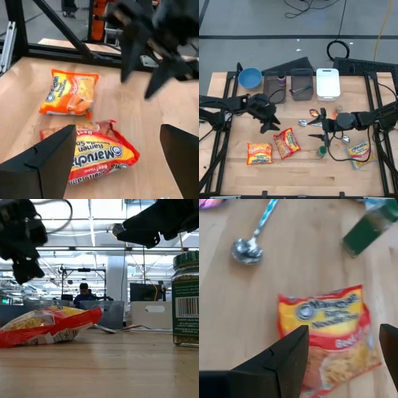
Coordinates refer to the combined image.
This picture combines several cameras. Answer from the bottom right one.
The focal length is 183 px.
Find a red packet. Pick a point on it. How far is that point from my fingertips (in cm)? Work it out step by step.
Where the fingertips would meet: at (343, 330), depth ≈ 11.0 cm
Red packet: at (327, 327), depth ≈ 20.4 cm
Ahead = object depth - fingertip depth = 20.4 - 11.0 = 9.4 cm
Right of the fingertips ≈ -0.8 cm
Down from the fingertips ≈ 1.4 cm
Total distance = √(ahead² + right² + down²) = √(9.4² + (-0.8)² + 1.4²) = 9.5 cm
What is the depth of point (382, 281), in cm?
36.5
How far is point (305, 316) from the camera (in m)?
0.198
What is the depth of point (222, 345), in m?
0.181
